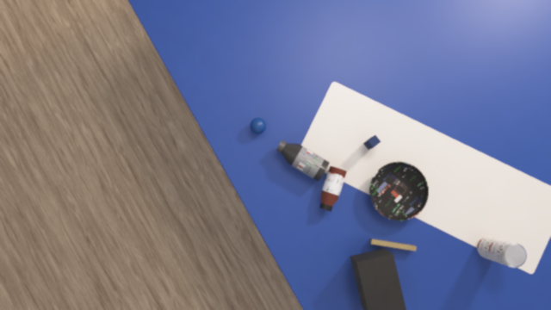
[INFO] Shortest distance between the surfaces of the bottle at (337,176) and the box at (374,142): 7.8 centimeters
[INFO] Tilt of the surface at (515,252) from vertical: 90 deg
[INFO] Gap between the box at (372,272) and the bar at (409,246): 0.8 centimeters
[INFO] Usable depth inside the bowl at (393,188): 3.1 centimeters
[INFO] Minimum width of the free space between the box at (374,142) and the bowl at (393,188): 5.0 centimeters
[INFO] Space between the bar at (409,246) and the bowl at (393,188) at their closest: 5.4 centimeters
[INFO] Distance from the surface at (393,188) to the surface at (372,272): 21.8 centimeters
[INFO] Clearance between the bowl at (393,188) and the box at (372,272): 7.3 centimeters
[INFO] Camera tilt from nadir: 4 deg
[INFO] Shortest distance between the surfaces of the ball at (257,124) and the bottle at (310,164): 4.9 centimeters
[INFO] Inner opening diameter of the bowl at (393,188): 13.6 centimeters
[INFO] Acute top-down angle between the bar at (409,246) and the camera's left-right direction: 9 deg
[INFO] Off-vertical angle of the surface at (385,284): 90 deg
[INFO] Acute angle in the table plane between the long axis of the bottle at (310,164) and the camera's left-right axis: 31 deg
